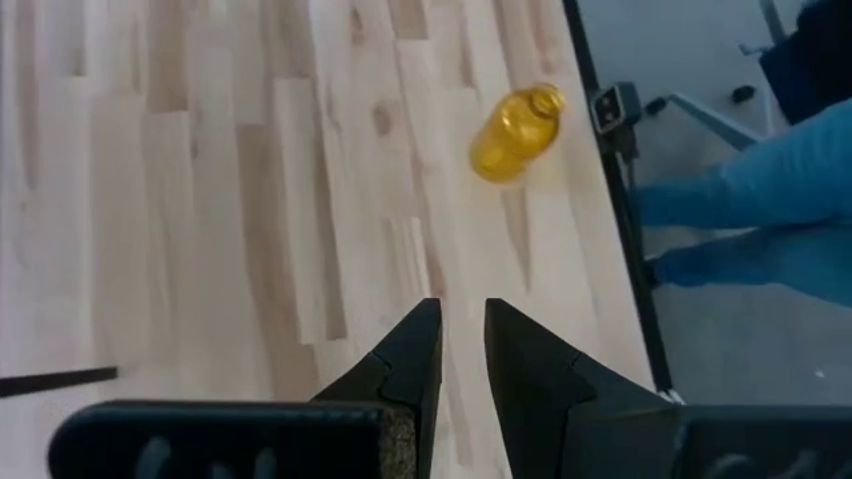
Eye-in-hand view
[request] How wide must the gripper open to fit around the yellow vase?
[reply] It measures about 0.059 m.
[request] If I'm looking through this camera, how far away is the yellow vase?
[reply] It's roughly 0.392 m from the lens.
